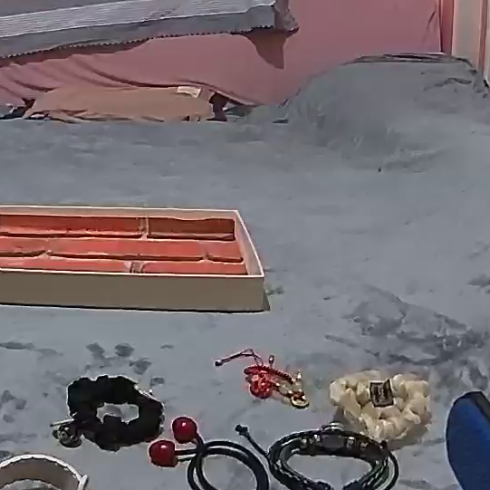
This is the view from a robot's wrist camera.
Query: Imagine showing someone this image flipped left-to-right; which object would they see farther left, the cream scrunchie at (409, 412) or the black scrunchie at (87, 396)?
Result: the cream scrunchie
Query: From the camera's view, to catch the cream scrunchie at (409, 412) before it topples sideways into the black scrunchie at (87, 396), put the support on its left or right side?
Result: left
